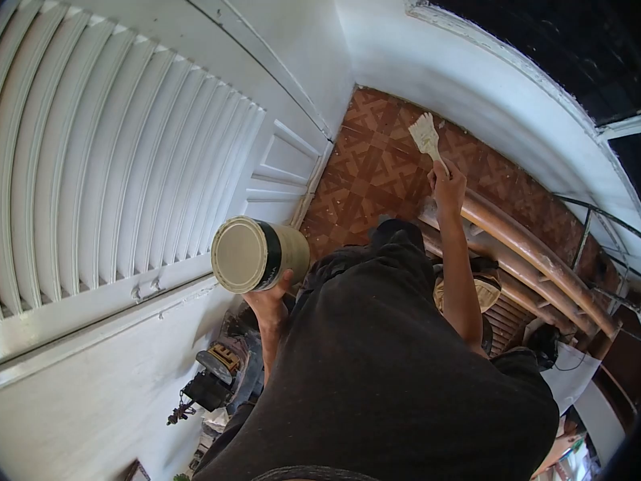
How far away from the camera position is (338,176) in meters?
1.39

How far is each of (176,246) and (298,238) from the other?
32.7 centimetres

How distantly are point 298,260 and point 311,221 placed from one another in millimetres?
1077

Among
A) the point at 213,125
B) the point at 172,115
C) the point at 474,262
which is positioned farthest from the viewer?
the point at 474,262

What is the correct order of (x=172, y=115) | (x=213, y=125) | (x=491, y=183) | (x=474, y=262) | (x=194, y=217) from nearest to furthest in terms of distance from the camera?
1. (x=172, y=115)
2. (x=213, y=125)
3. (x=194, y=217)
4. (x=474, y=262)
5. (x=491, y=183)

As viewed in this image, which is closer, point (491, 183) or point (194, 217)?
point (194, 217)

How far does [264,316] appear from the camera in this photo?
0.39 m

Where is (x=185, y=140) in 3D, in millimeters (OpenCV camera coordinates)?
(-258, -194, 395)

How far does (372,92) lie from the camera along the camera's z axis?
1254mm

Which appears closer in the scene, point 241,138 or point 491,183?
point 241,138

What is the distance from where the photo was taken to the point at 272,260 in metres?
0.33

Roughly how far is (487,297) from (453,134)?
93.2 centimetres

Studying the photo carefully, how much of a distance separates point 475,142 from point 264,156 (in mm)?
1257

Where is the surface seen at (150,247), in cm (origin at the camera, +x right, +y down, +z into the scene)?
(-35.7, 1.6, 42.9)

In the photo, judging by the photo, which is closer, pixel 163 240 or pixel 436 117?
pixel 163 240

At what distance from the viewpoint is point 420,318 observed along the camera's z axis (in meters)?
0.30

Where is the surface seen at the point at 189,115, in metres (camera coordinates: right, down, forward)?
(-0.241, -0.236, 0.371)

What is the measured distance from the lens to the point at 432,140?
0.46 m

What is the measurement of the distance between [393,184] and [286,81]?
2.926 feet

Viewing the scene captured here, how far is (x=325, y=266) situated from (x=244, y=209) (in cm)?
37.6

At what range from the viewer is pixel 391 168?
131.8cm

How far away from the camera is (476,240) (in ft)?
2.68

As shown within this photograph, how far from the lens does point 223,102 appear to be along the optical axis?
0.43 meters
